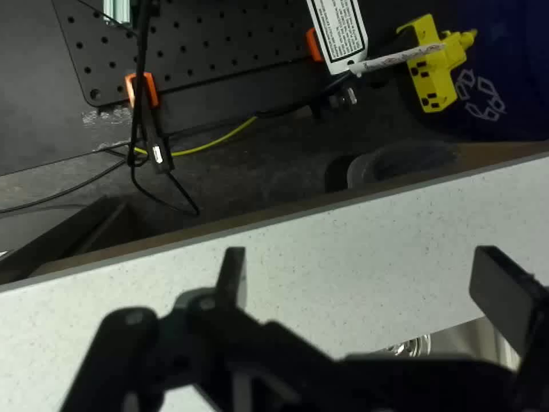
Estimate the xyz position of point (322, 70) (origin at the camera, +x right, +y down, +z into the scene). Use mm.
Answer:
(57, -161, 499)

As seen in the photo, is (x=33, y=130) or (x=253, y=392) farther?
(x=33, y=130)

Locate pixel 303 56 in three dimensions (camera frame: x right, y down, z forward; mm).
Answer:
(34, -173, 487)

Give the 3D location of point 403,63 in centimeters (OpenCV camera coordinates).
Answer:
(15.7, -17.3, 51.1)

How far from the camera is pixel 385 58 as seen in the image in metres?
0.46

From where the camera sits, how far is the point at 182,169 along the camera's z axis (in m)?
1.25

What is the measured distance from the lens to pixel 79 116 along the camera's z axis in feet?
1.50

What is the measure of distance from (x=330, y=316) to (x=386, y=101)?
1.10m

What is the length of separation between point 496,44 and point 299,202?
27.74 inches

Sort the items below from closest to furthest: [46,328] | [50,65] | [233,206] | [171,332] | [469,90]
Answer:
[171,332], [46,328], [50,65], [469,90], [233,206]

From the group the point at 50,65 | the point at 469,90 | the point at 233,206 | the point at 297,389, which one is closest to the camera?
the point at 297,389

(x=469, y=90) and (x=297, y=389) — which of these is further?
(x=469, y=90)

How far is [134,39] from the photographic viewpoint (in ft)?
1.47

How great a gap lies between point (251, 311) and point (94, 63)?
1.004 feet

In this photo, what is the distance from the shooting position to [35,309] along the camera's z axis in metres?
0.35

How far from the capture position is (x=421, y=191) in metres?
0.41

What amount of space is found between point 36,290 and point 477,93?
1.04 meters

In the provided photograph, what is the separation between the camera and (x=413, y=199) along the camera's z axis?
1.351 ft

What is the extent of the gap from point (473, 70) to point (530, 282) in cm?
102.0

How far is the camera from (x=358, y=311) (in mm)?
416

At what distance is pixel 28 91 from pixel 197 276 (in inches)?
10.75

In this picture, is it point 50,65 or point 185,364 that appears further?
point 50,65

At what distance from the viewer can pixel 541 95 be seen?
867 mm
